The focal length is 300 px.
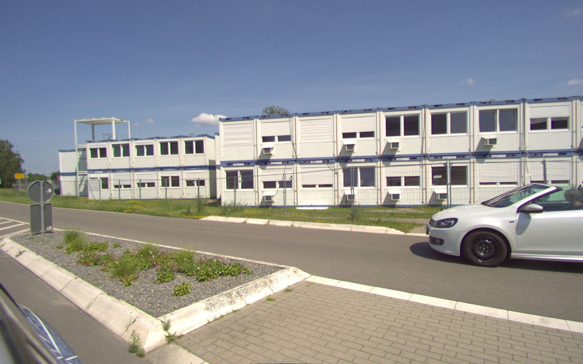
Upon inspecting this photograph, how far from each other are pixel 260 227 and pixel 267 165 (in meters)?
9.19

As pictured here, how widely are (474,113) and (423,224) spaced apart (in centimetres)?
1063

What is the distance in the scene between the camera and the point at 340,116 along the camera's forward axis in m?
17.7

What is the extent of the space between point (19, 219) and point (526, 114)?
81.8ft

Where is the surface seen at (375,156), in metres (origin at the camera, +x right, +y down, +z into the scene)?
(5.10, -1.35, 17.37)

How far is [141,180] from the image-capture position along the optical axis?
91.1 feet

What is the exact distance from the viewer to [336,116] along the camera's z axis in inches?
697

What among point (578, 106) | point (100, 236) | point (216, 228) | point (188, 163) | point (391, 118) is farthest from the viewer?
point (188, 163)

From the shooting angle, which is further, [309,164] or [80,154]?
[80,154]

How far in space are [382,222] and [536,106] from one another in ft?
42.8

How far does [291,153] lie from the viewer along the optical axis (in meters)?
18.3

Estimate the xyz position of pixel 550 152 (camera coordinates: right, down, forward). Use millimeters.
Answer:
(13699, -1438, 15769)

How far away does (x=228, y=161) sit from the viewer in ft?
62.4

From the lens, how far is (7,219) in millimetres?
13306

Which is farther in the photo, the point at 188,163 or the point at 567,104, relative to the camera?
the point at 188,163

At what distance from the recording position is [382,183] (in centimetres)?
1735

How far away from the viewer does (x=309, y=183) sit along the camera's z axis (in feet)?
59.6

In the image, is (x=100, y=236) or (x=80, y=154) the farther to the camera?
(x=80, y=154)

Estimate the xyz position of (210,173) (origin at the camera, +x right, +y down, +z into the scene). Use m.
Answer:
(-6.87, -0.71, 27.24)

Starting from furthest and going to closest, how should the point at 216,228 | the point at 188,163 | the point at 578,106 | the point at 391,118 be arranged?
the point at 188,163 > the point at 391,118 > the point at 578,106 > the point at 216,228

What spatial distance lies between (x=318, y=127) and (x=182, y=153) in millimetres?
14275

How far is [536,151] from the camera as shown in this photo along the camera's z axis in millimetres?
15893

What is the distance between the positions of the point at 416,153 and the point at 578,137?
7.84 m
